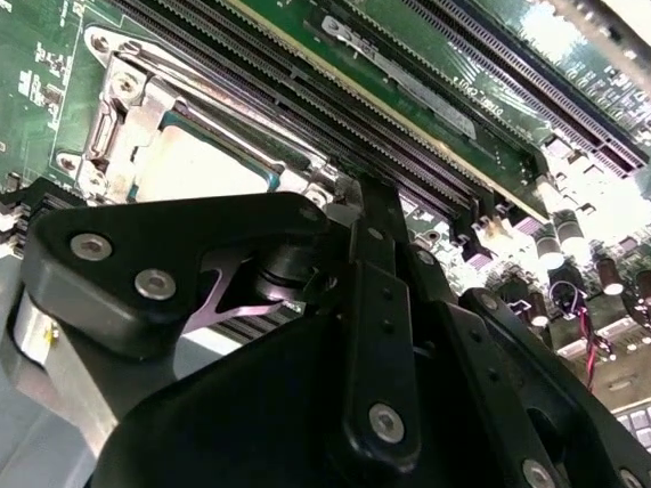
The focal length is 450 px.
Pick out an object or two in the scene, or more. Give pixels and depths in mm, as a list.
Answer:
- cpu (197,170): 156 mm

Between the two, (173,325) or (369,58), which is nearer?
(173,325)

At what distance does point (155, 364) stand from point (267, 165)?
0.293ft

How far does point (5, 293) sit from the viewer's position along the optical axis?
19.9cm

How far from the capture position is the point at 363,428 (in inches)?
2.46

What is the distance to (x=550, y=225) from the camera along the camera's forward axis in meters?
0.15

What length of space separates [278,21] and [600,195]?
0.12 m

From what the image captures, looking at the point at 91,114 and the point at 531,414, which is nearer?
the point at 531,414

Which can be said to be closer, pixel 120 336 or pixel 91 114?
pixel 120 336

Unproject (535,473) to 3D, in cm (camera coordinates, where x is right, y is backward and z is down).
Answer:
(3.1, -6.7, 3.4)

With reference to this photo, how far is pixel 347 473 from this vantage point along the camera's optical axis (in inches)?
2.46

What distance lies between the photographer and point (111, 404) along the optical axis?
0.223 feet

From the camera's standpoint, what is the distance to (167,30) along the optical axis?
12.7 cm

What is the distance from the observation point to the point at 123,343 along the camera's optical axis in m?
0.07

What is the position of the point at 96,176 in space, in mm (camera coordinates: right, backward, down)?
(-85, -168, -25)

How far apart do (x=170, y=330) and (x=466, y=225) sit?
0.11m

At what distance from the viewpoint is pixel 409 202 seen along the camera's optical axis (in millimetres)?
156

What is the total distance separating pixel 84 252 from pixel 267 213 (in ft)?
0.14
